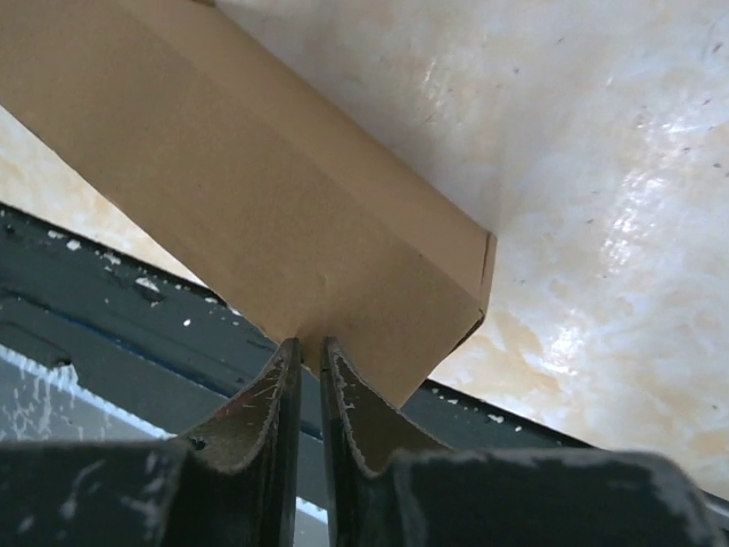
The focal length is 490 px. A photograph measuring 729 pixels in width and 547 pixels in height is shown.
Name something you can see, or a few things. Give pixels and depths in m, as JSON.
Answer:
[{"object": "black base rail", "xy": [127, 331], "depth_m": 0.323}, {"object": "box", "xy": [218, 172], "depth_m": 0.152}]

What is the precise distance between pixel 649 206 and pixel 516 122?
0.214 feet

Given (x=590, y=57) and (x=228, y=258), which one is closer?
(x=228, y=258)

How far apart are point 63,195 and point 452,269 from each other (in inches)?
10.58

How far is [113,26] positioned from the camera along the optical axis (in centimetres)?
15.5

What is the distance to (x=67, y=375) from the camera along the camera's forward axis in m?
0.350

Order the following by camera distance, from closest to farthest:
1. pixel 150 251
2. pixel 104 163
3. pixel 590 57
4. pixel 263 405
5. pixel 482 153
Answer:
pixel 263 405
pixel 104 163
pixel 590 57
pixel 482 153
pixel 150 251

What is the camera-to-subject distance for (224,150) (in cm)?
15.3

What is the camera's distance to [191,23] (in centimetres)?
19.1

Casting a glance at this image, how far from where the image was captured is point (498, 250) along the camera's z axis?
0.780ft

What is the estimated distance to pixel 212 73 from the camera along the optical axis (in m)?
0.158

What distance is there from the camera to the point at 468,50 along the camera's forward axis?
0.698 feet

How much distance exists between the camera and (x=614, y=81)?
0.664 feet

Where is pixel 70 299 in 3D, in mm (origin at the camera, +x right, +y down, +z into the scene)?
(-207, 18, 328)

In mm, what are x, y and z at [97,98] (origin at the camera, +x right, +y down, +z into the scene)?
(-85, -56, 150)

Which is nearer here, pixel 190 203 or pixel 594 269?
pixel 190 203

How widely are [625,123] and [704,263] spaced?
0.223 ft

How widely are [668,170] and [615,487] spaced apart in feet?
0.694
